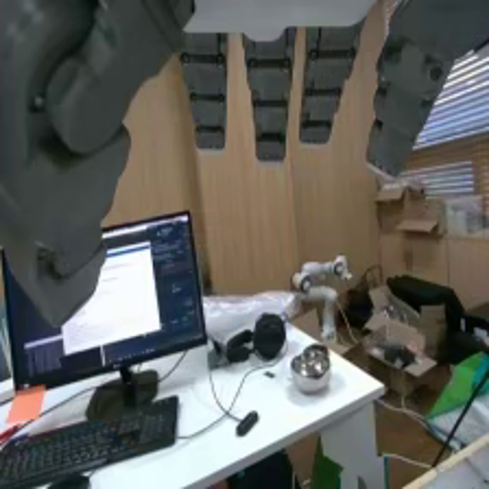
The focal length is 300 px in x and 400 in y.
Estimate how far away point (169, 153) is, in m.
2.581
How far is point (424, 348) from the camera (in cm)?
194.1
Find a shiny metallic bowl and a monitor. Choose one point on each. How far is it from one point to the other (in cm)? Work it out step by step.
Shiny metallic bowl: at (311, 372), depth ≈ 79.4 cm
Monitor: at (145, 304), depth ≈ 92.0 cm
Gap in the image plane ≈ 49.8 cm
Depth gap = 92.0 − 79.4 = 12.6 cm
Straight-line distance = √(gap in the image plane² + depth gap²) = √(49.8² + 12.6²) = 51.4 cm
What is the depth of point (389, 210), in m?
3.111
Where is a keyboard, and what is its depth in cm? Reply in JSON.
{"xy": [57, 455], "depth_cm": 71.7}
